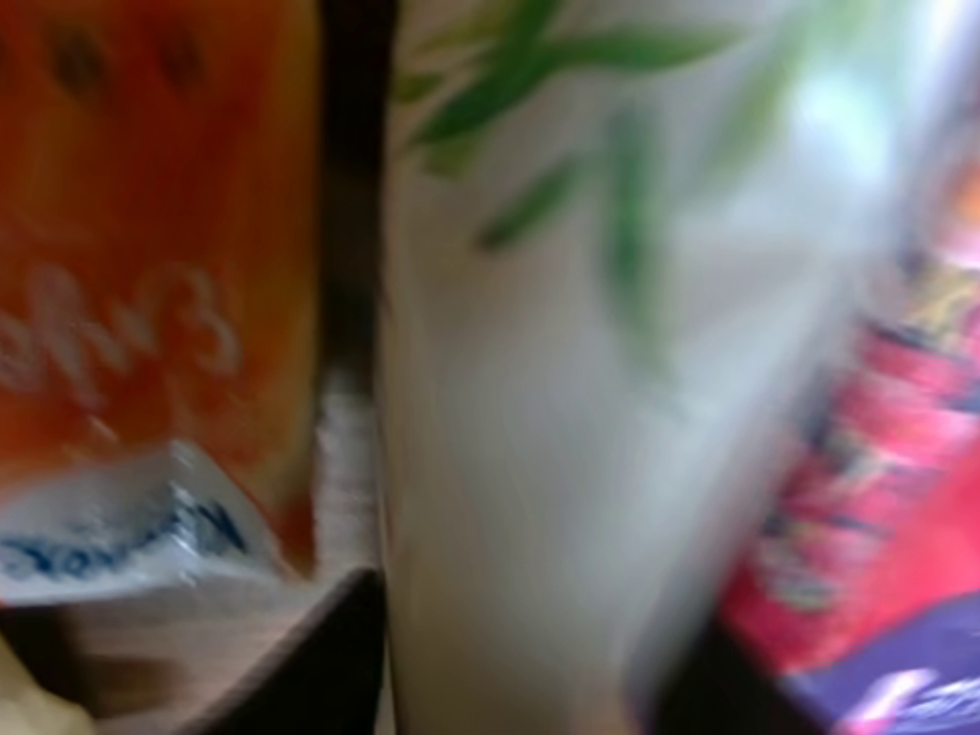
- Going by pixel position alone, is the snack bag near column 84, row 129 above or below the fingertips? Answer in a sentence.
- The snack bag near column 84, row 129 appears above the fingertips in the image.
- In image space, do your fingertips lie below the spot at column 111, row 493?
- Yes.
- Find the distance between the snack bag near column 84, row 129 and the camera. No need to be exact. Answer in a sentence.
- From the viewpoint of this photo, the snack bag near column 84, row 129 is 2 inches away.
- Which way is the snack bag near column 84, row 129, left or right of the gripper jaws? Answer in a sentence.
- The lateral correction needed for the snack bag near column 84, row 129 is to the left.
